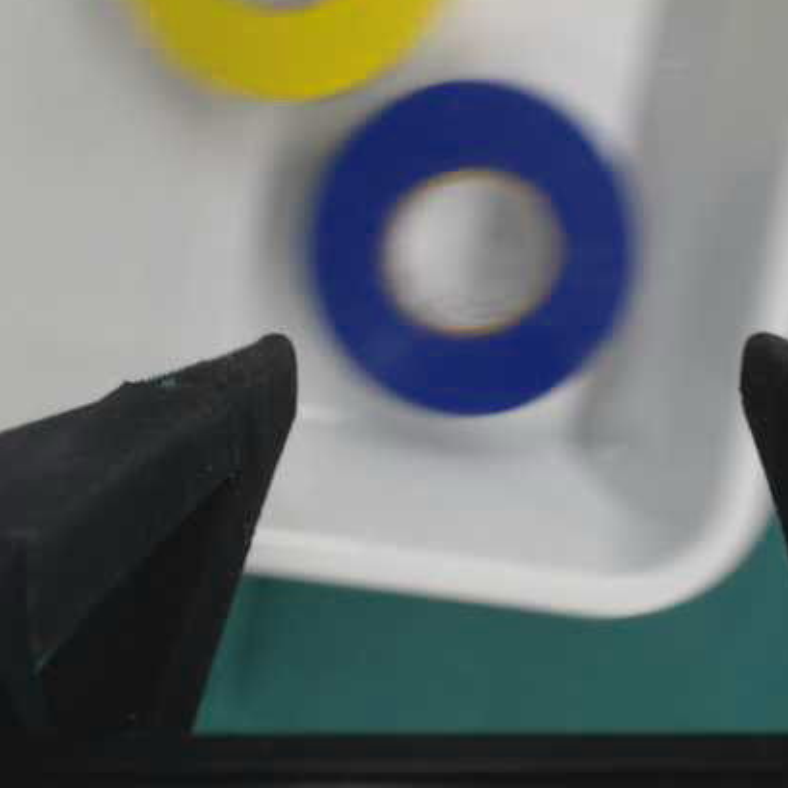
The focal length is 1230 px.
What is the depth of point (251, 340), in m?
0.29
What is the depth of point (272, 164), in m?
0.29
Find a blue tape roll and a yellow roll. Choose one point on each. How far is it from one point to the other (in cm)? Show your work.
Blue tape roll: pixel (457, 124), depth ≈ 26.6 cm
Yellow roll: pixel (320, 47), depth ≈ 26.4 cm
Gap across the image ≈ 3.4 cm
Depth gap = 26.6 - 26.4 = 0.2 cm
Straight-line distance = √(gap across the image² + depth gap²) = √(3.4² + 0.2²) = 3.4 cm
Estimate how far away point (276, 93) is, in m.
0.27
